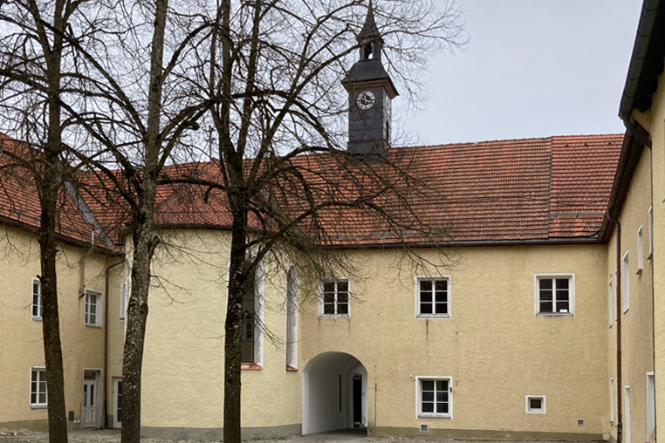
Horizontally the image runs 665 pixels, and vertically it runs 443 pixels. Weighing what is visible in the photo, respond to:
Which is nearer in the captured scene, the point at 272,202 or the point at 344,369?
the point at 272,202

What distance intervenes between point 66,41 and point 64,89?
43.5 inches

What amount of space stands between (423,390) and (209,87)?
1513 cm

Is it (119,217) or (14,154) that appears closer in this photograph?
(14,154)

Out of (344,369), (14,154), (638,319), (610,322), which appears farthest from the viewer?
(344,369)

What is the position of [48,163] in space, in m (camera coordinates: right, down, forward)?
(-3.76, -0.77, 11.91)

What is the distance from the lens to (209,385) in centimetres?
2408

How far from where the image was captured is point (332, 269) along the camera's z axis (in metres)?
14.6

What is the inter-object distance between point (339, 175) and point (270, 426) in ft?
41.1

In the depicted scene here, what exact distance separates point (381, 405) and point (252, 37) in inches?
596

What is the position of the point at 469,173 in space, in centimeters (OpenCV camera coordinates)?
(415, -147, 2787)

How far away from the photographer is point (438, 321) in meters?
25.9

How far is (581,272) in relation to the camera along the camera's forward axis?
82.5 feet

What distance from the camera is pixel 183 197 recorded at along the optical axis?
1419 centimetres

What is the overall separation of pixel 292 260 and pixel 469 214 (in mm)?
12786

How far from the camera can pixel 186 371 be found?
24.1 m

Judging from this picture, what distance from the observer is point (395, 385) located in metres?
26.0

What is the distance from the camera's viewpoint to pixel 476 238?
25.7 m

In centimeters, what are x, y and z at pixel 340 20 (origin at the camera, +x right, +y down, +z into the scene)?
(12, -307, 1396)

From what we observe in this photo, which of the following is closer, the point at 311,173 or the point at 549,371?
the point at 311,173

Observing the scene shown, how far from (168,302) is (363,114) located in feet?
40.1

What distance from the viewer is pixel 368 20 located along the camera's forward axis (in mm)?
14064

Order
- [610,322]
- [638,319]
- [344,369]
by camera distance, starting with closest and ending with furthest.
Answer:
1. [638,319]
2. [610,322]
3. [344,369]
